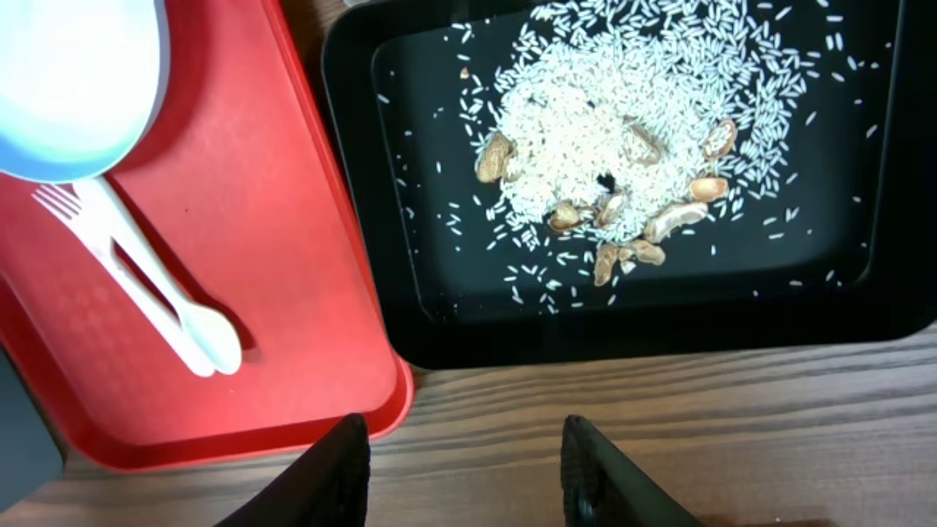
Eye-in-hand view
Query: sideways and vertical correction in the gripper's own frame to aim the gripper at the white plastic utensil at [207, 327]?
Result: Left by 6.8 in; down by 3.9 in
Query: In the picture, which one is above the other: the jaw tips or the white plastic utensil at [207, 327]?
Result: The white plastic utensil at [207, 327]
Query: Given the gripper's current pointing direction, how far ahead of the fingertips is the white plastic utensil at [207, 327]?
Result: 7.7 in
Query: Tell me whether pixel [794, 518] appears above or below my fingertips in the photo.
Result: Below
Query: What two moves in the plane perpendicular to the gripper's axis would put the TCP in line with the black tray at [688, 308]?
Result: Right by 5.0 in; down by 2.5 in
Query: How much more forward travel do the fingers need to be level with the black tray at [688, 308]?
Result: 6.4 in
